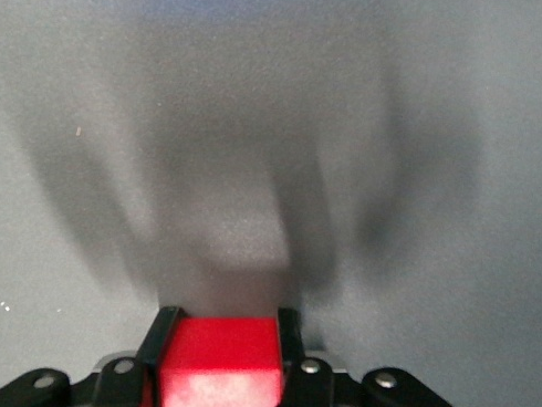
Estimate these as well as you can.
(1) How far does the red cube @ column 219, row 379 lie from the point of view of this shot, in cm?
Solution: Relative to the camera, the red cube @ column 219, row 379 sits at a depth of 12.5 cm.
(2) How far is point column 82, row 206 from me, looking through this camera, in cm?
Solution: From the viewpoint of this photo, point column 82, row 206 is 13.6 cm away.
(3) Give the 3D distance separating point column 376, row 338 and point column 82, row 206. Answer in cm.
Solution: The actual distance between point column 376, row 338 and point column 82, row 206 is close to 11.4 cm.
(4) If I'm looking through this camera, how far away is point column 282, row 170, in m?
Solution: The estimated depth of point column 282, row 170 from the camera is 0.136 m.
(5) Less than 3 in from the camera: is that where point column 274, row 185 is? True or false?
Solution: false
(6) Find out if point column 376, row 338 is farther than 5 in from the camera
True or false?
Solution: true
